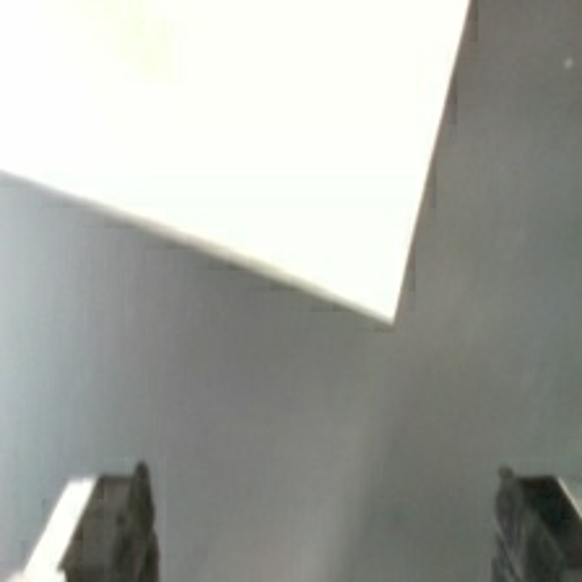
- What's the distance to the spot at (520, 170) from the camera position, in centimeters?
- I'd say 14.1 centimeters.
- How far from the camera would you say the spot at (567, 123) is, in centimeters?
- Maybe 14.0 centimeters.
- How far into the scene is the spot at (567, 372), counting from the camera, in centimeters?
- Roughly 16.3 centimeters from the viewpoint.
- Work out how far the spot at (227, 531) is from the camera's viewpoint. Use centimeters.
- 15.1 centimeters, roughly.
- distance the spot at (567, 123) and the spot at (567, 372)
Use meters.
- Looks like 0.058 meters.
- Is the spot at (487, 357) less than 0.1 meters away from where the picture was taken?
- nope
